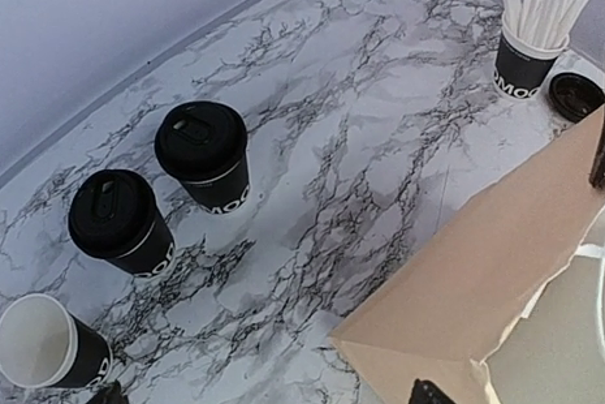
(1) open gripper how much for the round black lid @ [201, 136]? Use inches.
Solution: around 3.4 in
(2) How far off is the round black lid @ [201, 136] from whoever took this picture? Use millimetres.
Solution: around 404 mm
